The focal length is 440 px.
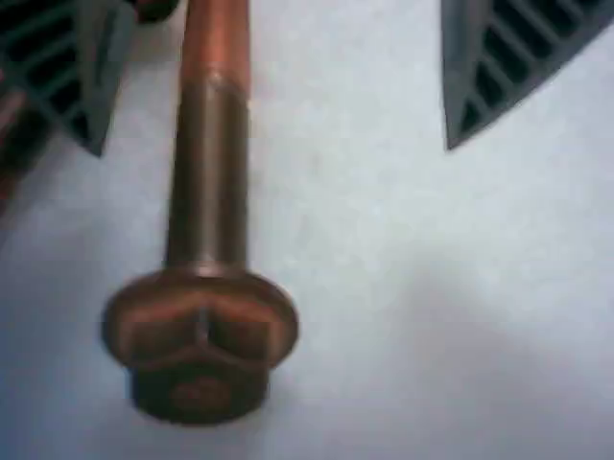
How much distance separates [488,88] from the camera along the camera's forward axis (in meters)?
0.084

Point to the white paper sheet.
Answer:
(432,315)
